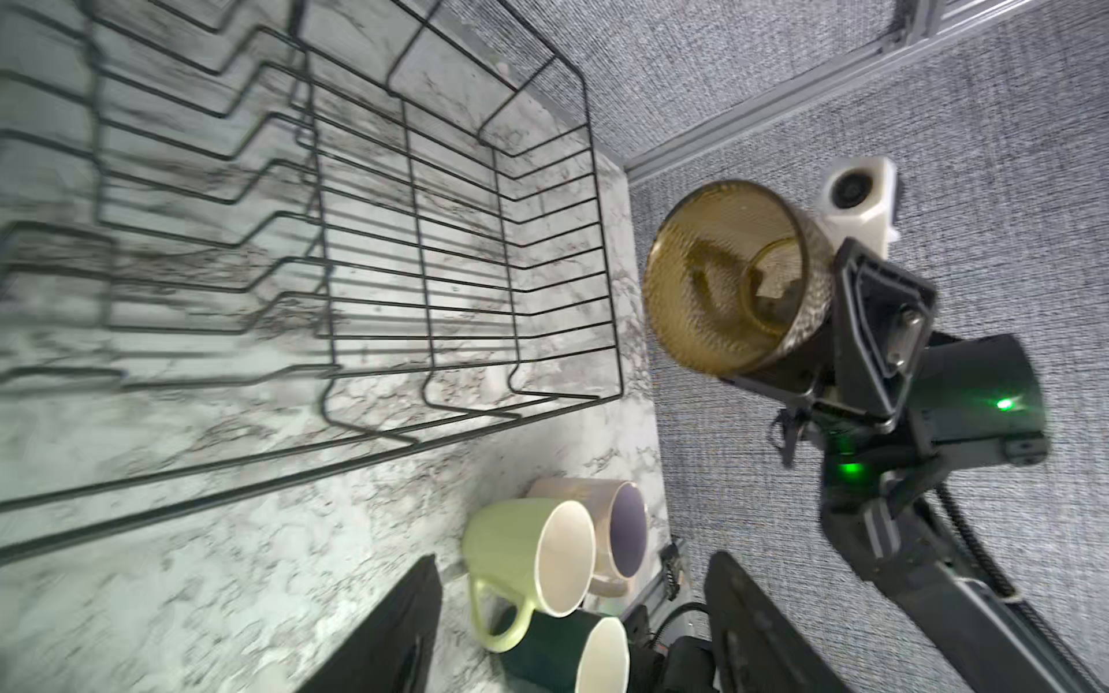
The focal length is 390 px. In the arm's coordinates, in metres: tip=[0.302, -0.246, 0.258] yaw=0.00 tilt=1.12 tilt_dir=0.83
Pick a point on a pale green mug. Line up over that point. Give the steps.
Pale green mug: at (516, 552)
Where the gripper would land: (566, 580)
Error right in the picture ~ 0.167 m (measured in the arm's xy plane; from this camera angle, the point appears left of the landing spot)
Error up in the picture ~ -0.036 m (measured in the arm's xy plane; from this camera angle, the point appears above the landing spot)
Picture right, in the arm's axes = (cos(yaw), sin(yaw)) = (cos(0.00), sin(0.00)) = (1.000, 0.000)
Picture up, in the arm's axes = (-sin(yaw), cos(yaw)) = (0.000, 1.000)
Move = error right * picture right + error up * picture up = 0.167 * (1.000, 0.000) + (-0.036) * (0.000, 1.000) = (0.167, -0.036) m
Goal = tip + move = (0.302, -0.246) + (0.167, -0.036) = (0.469, -0.282) m
Distance to move = sqrt(0.167**2 + (-0.036)**2) = 0.171 m
Lined up already (within 0.02 m)? 0.171 >= 0.02, so no
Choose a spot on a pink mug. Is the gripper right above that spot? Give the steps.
Pink mug: at (599, 498)
Where the gripper would land: (566, 580)
Error right in the picture ~ 0.258 m
Error up in the picture ~ -0.002 m
Picture right, in the arm's axes = (cos(yaw), sin(yaw)) = (cos(0.00), sin(0.00)) = (1.000, 0.000)
Picture up, in the arm's axes = (-sin(yaw), cos(yaw)) = (0.000, 1.000)
Move = error right * picture right + error up * picture up = 0.258 * (1.000, 0.000) + (-0.002) * (0.000, 1.000) = (0.258, -0.002) m
Goal = tip + move = (0.302, -0.246) + (0.258, -0.002) = (0.560, -0.248) m
Distance to move = sqrt(0.258**2 + (-0.002)**2) = 0.258 m
Lined up (within 0.02 m)? 0.258 >= 0.02, so no
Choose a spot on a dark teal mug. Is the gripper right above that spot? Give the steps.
Dark teal mug: at (552, 654)
Where the gripper would land: (566, 580)
Error right in the picture ~ 0.212 m (measured in the arm's xy plane; from this camera angle, the point appears left of the landing spot)
Error up in the picture ~ -0.115 m
Picture right, in the arm's axes = (cos(yaw), sin(yaw)) = (cos(0.00), sin(0.00)) = (1.000, 0.000)
Picture up, in the arm's axes = (-sin(yaw), cos(yaw)) = (0.000, 1.000)
Move = error right * picture right + error up * picture up = 0.212 * (1.000, 0.000) + (-0.115) * (0.000, 1.000) = (0.212, -0.115) m
Goal = tip + move = (0.302, -0.246) + (0.212, -0.115) = (0.514, -0.361) m
Distance to move = sqrt(0.212**2 + (-0.115)**2) = 0.241 m
Lined up (within 0.02 m)? 0.241 >= 0.02, so no
